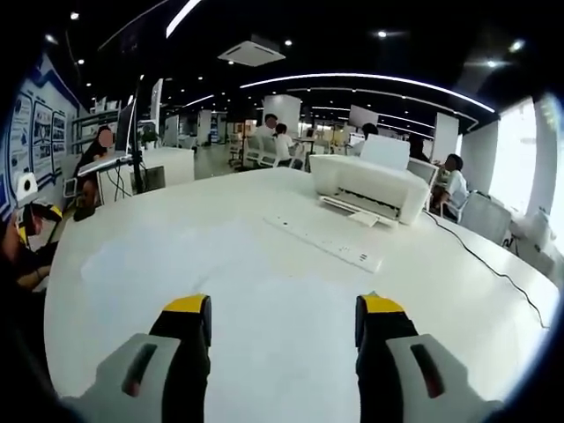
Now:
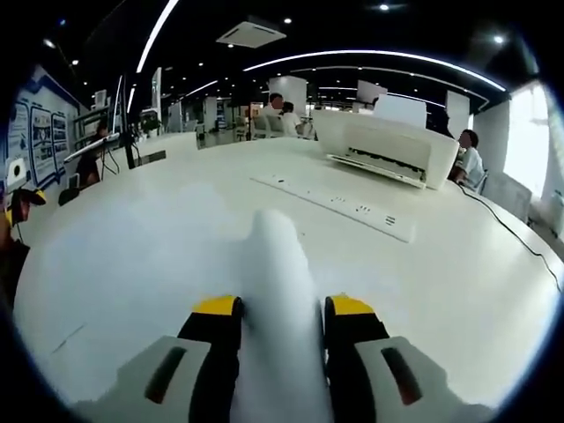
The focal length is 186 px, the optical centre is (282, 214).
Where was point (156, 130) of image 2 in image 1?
[153, 143]
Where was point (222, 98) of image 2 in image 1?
[217, 112]
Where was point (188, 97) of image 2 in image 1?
[184, 108]
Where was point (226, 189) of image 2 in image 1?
[245, 229]
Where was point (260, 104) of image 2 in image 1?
[253, 120]
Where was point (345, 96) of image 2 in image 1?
[338, 116]
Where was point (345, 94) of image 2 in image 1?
[337, 114]
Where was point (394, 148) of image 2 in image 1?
[376, 190]
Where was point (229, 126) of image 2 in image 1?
[221, 140]
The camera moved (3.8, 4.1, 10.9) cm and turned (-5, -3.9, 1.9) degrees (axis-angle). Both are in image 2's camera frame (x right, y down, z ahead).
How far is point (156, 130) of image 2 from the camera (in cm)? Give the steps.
Same point in image 1: (153, 143)
Lens distortion: too large to triangulate
Estimated depth ≈ 230.1 cm
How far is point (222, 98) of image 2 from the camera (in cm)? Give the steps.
Same point in image 1: (217, 112)
Lens distortion: too large to triangulate
Estimated depth ≈ 422.9 cm
